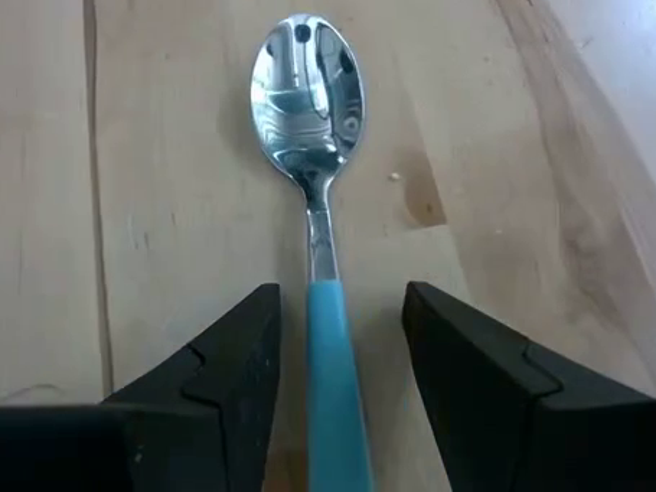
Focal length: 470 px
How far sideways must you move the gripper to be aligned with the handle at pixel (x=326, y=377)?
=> Left 0.3 inches.
